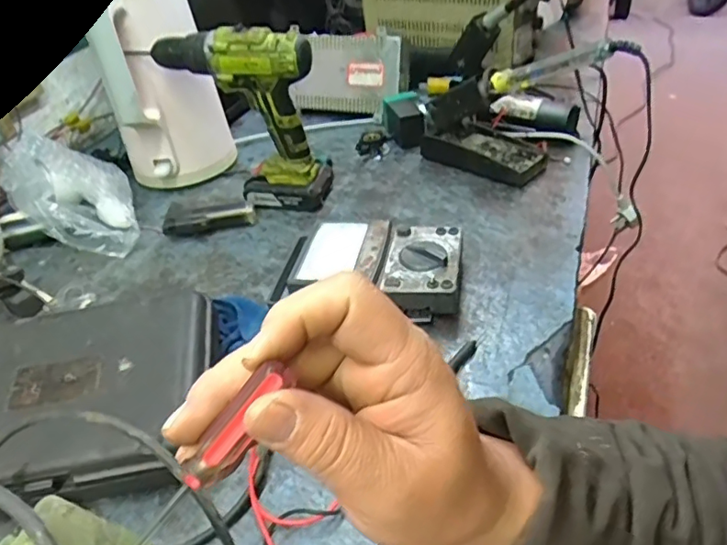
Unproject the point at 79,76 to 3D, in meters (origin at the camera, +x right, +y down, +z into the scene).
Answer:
(-0.472, -0.326, 0.954)

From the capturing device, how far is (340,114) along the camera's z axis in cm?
97.4

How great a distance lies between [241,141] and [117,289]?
0.371 m

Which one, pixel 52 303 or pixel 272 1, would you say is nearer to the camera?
pixel 52 303

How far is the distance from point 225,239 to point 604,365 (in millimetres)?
1137

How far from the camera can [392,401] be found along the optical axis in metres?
0.214

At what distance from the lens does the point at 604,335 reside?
151.6 cm

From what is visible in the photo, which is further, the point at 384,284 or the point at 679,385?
the point at 679,385

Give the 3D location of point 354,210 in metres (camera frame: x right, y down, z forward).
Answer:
(-0.011, -0.079, 0.735)

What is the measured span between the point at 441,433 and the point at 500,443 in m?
0.088

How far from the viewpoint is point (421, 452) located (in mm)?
213

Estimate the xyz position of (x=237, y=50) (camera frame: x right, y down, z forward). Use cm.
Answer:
(-14.0, -24.7, 63.7)

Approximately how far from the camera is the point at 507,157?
0.764 meters

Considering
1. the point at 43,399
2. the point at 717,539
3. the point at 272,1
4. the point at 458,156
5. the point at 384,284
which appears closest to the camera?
the point at 717,539

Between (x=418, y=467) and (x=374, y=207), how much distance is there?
0.544m

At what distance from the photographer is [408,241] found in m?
0.593

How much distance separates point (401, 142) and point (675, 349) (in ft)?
3.501

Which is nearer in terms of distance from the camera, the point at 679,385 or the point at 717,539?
the point at 717,539

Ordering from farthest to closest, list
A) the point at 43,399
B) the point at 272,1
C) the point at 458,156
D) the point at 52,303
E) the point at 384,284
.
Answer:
the point at 272,1
the point at 458,156
the point at 52,303
the point at 384,284
the point at 43,399

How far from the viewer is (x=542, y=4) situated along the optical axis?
1.021m

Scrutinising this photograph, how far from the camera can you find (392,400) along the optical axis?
0.703 ft

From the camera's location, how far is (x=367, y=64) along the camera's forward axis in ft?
2.936

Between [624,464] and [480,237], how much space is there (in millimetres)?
380
